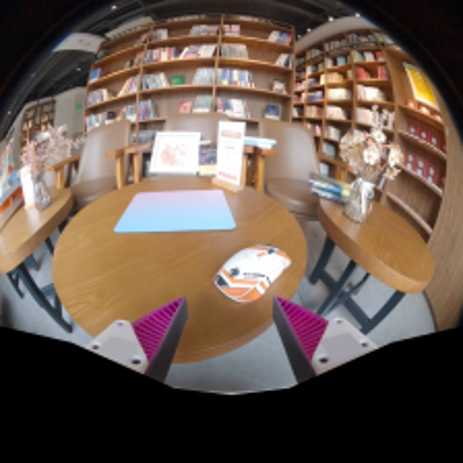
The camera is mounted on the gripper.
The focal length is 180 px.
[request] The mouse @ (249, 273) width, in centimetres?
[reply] 6.4 centimetres
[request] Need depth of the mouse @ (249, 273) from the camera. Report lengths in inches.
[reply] 9.1 inches
